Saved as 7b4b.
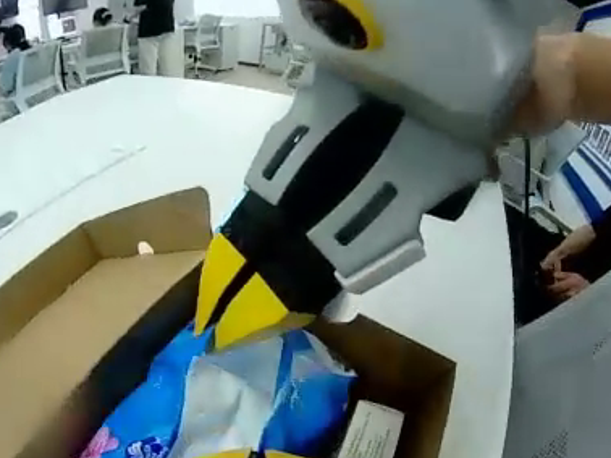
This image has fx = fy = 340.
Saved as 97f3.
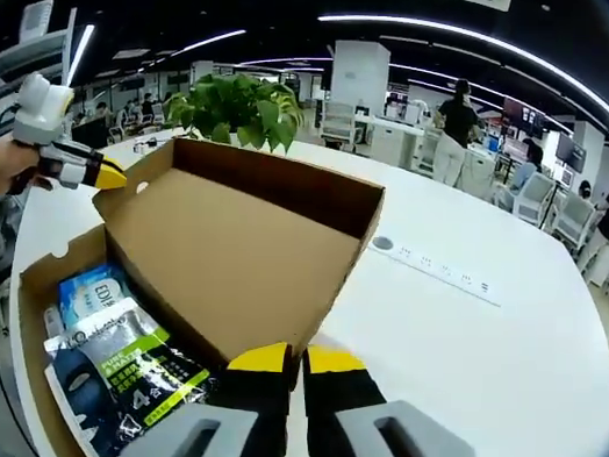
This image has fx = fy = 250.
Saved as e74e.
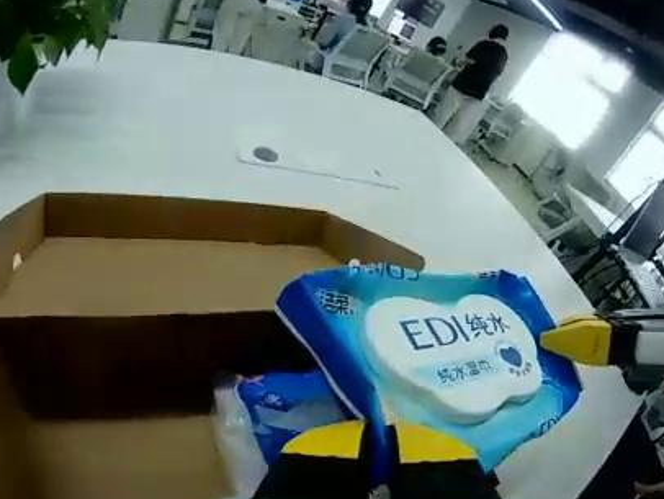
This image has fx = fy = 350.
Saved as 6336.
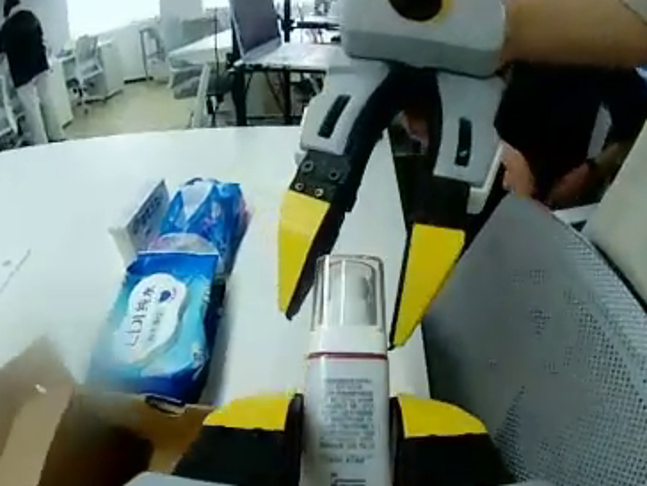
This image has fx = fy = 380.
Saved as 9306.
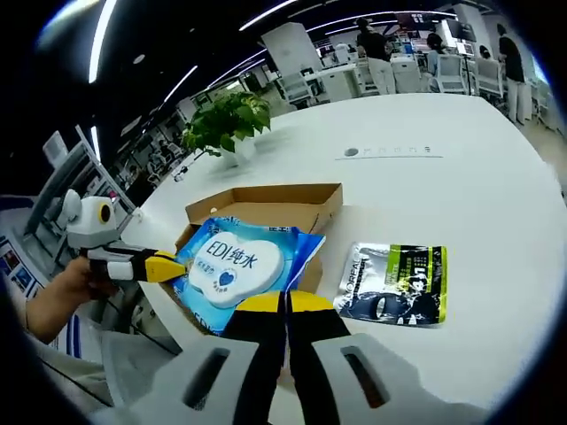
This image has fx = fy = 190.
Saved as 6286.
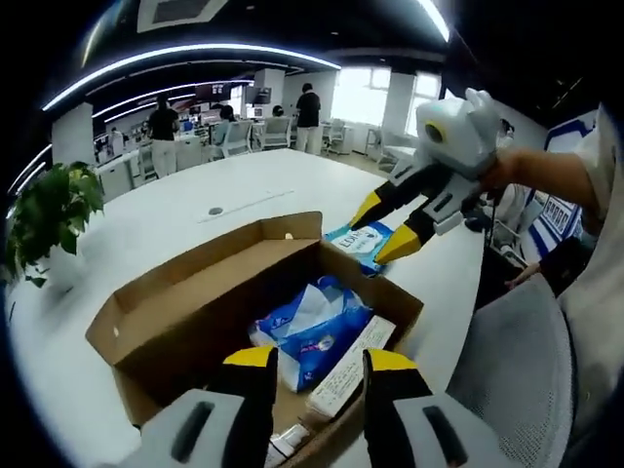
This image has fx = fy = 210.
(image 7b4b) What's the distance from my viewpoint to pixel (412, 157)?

Roughly 108 millimeters.

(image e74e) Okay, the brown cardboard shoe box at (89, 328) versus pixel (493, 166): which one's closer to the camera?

That would be the brown cardboard shoe box at (89, 328).

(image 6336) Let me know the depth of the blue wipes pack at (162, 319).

Roughly 312 millimeters from the viewpoint.

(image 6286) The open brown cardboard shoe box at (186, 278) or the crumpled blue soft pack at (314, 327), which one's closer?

The nearer one is the crumpled blue soft pack.

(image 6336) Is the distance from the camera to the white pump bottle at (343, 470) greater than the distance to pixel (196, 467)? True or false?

True

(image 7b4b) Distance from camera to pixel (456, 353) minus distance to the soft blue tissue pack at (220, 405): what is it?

I'd say 156 millimeters.

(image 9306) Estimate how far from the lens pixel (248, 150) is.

Depth: 731 millimeters.

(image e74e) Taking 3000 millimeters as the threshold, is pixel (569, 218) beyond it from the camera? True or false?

False

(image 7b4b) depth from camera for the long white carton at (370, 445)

Approximately 138 millimeters.

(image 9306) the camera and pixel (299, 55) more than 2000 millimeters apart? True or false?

True

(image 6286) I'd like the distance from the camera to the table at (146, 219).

Its depth is about 424 millimeters.

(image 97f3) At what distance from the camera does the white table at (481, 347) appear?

Estimated at 234 millimeters.

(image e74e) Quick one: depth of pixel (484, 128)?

Roughly 3919 millimeters.

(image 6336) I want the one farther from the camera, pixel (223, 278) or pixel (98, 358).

The farther one is pixel (223, 278).

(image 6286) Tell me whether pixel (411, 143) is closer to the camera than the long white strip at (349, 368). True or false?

False

